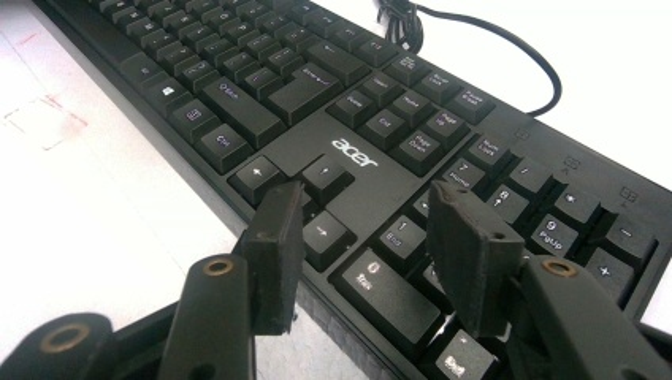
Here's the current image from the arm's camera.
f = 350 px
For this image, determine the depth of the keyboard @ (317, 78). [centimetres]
approximately 17.2 cm
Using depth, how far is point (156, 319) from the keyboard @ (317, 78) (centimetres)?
approximately 13.7 cm
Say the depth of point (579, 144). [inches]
approximately 5.9 in
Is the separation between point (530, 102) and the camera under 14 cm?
no
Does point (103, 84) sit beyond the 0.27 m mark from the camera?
no
